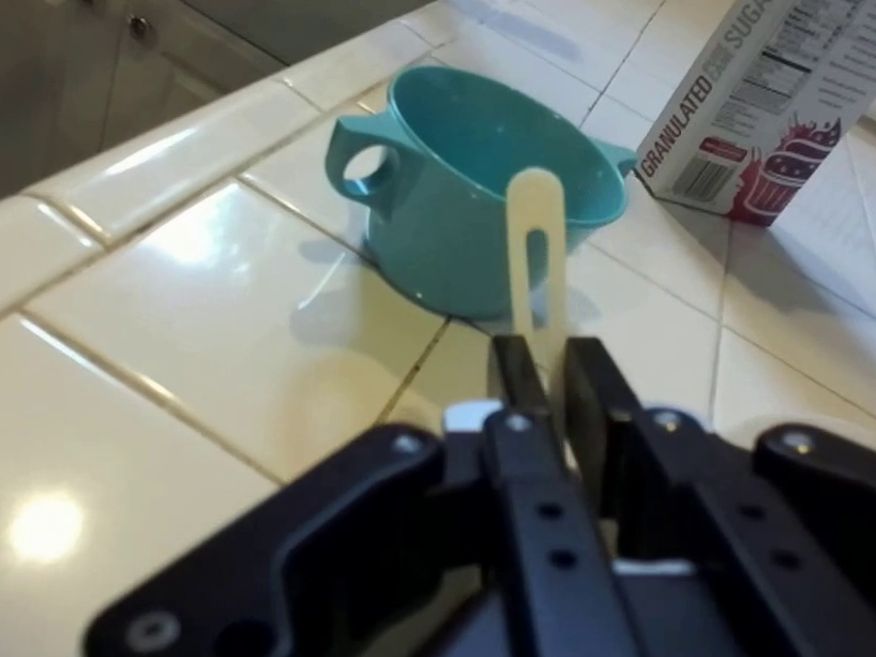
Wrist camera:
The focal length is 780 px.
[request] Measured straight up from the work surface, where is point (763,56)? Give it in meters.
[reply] around 0.095 m
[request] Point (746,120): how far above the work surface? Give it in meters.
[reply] around 0.061 m
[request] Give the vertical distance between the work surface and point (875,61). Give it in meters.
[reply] around 0.114 m
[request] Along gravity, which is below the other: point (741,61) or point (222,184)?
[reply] point (222,184)
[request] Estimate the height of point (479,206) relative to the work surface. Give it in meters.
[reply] around 0.057 m
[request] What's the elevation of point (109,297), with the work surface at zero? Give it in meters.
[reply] around 0.000 m
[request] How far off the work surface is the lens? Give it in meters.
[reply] around 0.176 m
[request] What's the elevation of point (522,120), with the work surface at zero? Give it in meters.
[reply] around 0.054 m
